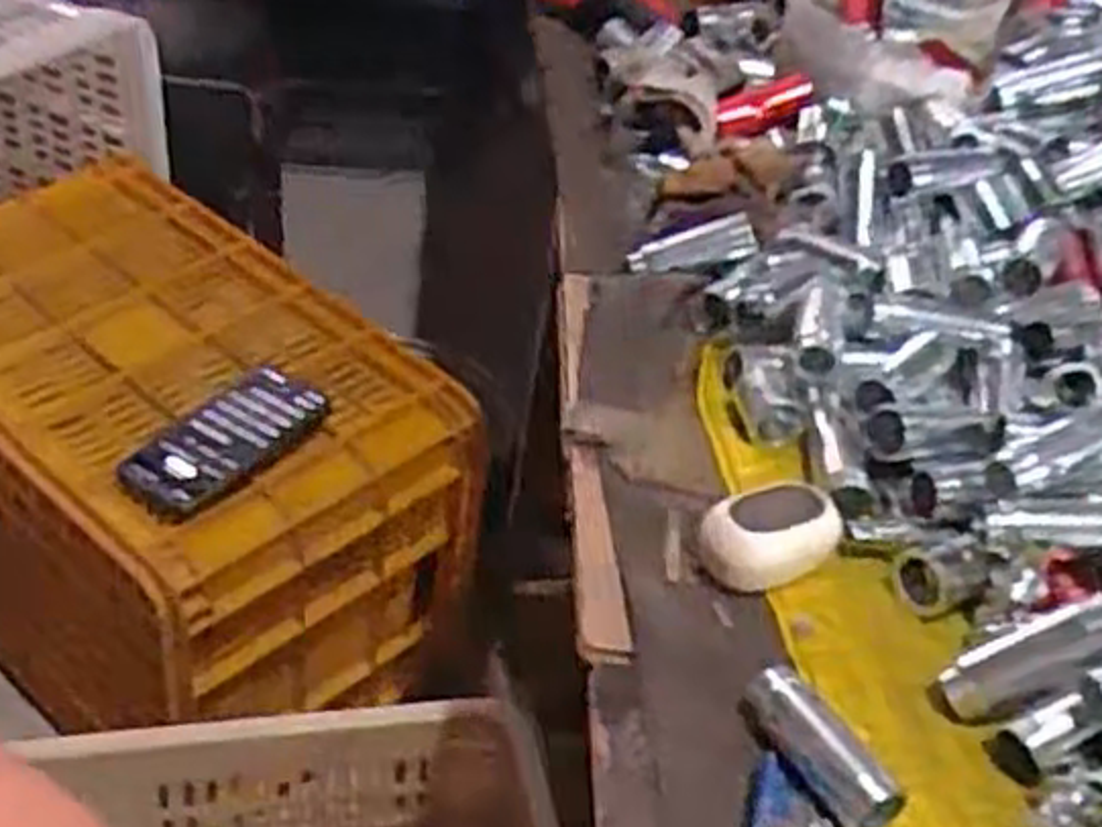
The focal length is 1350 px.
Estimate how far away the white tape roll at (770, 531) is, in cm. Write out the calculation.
Endpoints: (697, 537), (843, 537)
Real size ~ 6.4 cm
Size in the image = 843 - 697 = 146 px
Distance from the camera = focal length * real size / size in the image = 1350 * 6.4 / 146 = 59.2 cm
